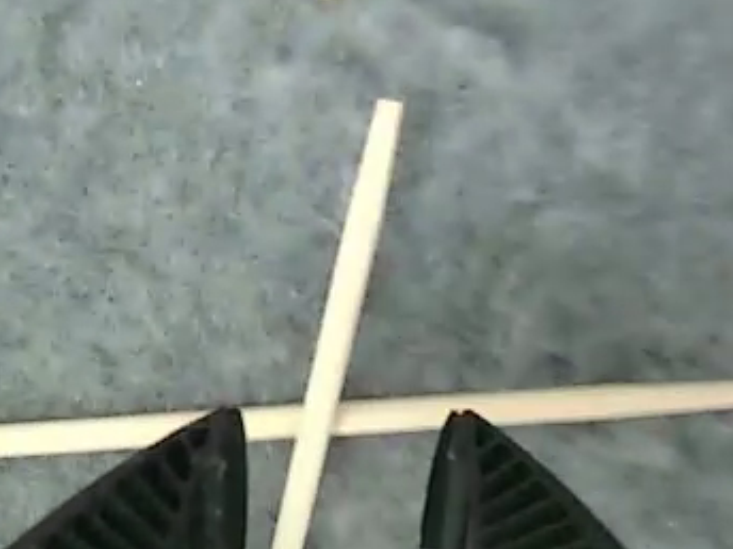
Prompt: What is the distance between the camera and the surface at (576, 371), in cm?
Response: 19.4 centimeters.

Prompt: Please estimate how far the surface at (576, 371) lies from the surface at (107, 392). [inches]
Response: 3.6 inches.

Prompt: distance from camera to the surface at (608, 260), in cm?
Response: 18.6 centimeters.

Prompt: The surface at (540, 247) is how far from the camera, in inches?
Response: 7.2 inches.

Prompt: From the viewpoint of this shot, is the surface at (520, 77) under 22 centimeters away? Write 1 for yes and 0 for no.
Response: 1

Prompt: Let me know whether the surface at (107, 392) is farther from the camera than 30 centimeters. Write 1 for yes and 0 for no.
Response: 0

